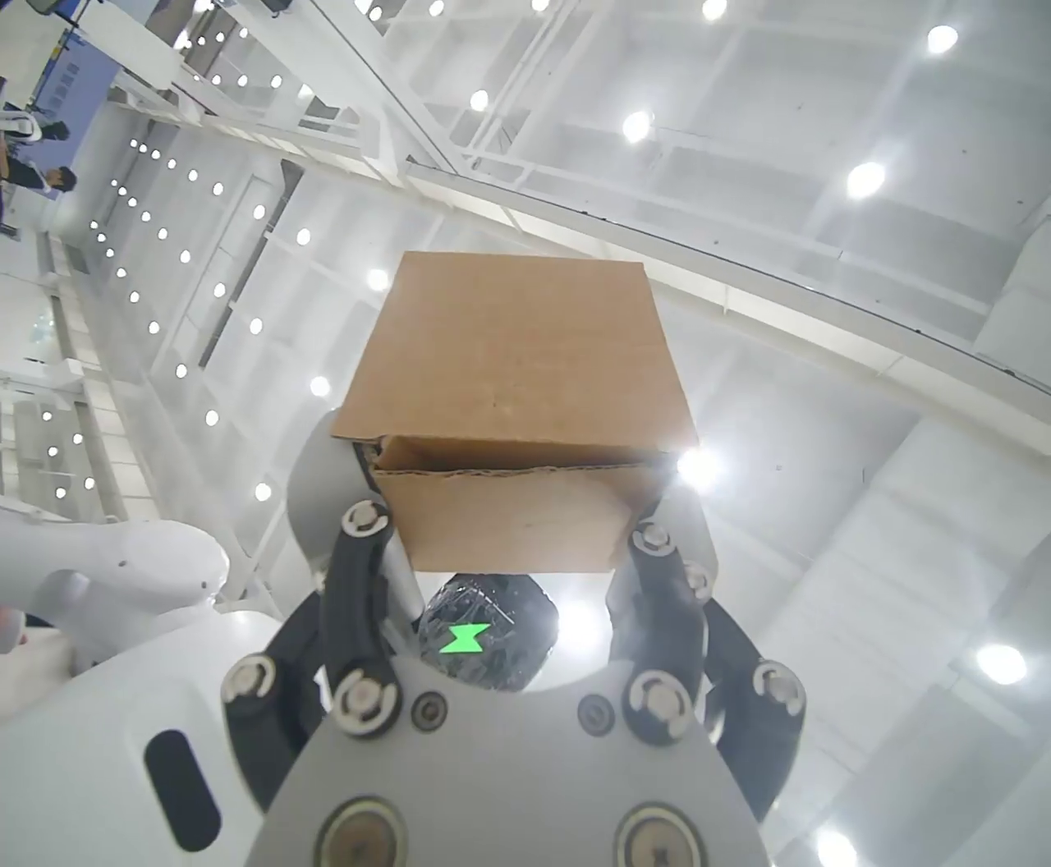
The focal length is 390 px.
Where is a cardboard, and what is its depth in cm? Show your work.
Pixel: (516, 392)
Edge pixels: (340, 409), (691, 417)
Apparent size = √((691 - 340)² + (417 - 409)²) = 351 px
Physical size ≈ 8.3 cm
Depth = focal length · physical size / apparent size = 390 · 8.3 / 351 = 9.2 cm
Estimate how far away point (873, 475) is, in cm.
301.0
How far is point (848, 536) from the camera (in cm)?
303.6
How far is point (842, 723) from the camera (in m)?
2.442
